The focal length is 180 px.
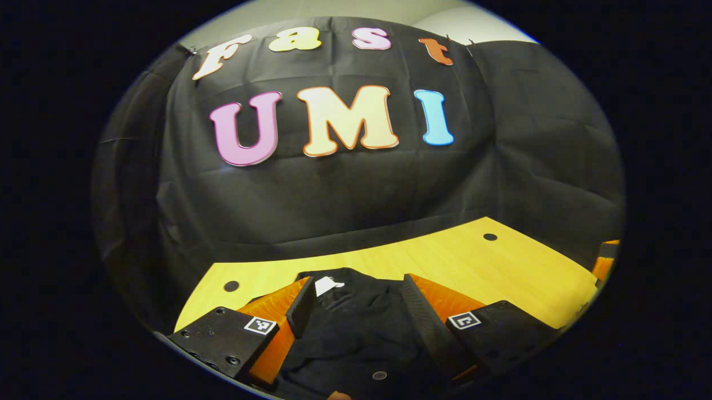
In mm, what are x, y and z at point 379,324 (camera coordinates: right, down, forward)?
(39, 233, 227)

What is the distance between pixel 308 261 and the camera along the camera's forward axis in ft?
1.517

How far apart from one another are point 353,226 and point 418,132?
47.8 centimetres

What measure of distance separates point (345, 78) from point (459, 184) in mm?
670

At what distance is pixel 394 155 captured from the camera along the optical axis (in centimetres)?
61.4

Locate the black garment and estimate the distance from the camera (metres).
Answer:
[356,329], 0.220 metres

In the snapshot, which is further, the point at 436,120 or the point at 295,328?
the point at 436,120

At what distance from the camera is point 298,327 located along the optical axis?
78 millimetres

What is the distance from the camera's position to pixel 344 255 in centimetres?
48.7

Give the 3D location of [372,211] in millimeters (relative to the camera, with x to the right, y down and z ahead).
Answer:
(64, 51, 669)

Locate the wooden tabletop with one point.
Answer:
[503, 267]

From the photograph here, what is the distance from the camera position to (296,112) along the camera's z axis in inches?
20.50

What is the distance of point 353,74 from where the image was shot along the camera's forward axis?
1.705ft

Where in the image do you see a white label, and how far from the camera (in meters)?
(328, 285), 0.346 meters

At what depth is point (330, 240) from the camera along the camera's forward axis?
2.225 feet

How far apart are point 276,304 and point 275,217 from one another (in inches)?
22.68

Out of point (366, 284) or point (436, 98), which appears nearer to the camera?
point (366, 284)

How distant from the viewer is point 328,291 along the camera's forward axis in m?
0.327

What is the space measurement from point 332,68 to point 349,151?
395mm
